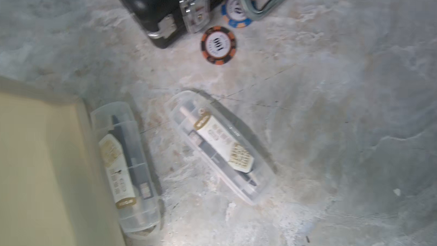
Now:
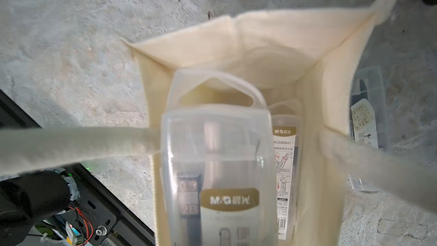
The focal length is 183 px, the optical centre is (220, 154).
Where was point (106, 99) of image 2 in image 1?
out of view
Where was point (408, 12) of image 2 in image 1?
[153, 54]
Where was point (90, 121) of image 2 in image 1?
out of view
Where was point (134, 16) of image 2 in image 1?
out of view
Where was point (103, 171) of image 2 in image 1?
out of view
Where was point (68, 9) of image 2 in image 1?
out of view
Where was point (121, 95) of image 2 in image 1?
out of view
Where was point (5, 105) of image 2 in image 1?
out of view
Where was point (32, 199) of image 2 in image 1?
out of view
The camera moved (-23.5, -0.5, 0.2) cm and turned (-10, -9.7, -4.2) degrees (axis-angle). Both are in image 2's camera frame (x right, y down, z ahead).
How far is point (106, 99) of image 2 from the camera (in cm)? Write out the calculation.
In image 1: out of view, so can't triangulate
Depth: about 26.5 cm
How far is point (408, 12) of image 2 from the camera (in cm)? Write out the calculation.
In image 1: (153, 54)
Lens distortion: small, but non-square pixels can throw off triangulation
Depth: about 19.5 cm
